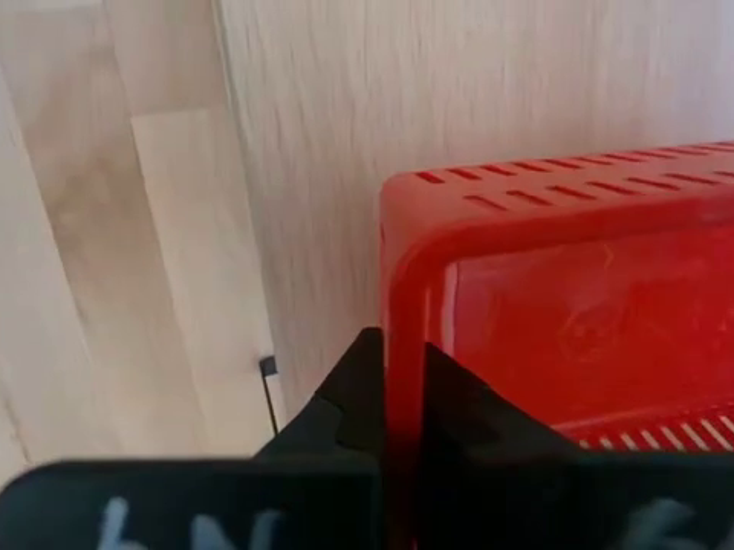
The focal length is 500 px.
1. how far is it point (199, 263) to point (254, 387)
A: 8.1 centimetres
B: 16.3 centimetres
A
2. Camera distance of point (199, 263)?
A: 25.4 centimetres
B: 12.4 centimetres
A
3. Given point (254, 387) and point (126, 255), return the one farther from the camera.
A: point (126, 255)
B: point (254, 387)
B
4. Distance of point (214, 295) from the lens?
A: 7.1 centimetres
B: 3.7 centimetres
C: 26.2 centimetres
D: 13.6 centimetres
C
